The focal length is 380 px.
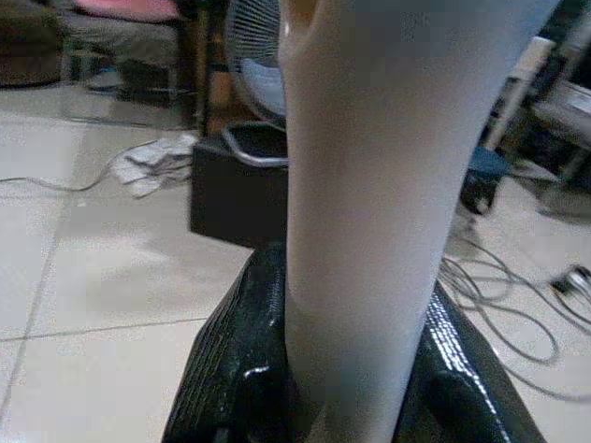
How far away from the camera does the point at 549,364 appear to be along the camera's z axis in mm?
940

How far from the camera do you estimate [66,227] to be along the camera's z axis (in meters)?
1.042

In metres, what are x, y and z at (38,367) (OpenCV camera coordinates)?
(-0.506, 0.289, 0.751)

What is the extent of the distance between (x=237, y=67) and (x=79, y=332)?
669mm

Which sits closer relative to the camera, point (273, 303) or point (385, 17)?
point (385, 17)

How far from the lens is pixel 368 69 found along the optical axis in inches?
1.80

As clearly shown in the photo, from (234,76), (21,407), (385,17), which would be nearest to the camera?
(385,17)

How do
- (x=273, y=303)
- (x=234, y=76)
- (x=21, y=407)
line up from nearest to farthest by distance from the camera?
(x=273, y=303) < (x=21, y=407) < (x=234, y=76)

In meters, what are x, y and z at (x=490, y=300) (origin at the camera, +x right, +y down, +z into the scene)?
(0.563, 0.229, 1.092)

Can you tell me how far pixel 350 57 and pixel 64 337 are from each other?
3.096ft

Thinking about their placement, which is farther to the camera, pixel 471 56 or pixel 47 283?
pixel 47 283

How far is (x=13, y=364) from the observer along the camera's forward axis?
74.9 cm

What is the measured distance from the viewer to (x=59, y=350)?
781 millimetres

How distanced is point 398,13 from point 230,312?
49 millimetres

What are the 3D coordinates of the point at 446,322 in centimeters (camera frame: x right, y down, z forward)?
(2.5, 1.7, 6.2)

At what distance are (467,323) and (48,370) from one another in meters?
0.900

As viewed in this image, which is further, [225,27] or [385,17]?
[225,27]

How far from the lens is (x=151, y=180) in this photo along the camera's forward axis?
4.113ft

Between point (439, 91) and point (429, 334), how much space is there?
37mm

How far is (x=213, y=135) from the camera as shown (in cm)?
99.9

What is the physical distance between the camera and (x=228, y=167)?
950mm

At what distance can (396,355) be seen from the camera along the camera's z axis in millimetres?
56

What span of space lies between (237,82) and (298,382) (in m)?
0.875
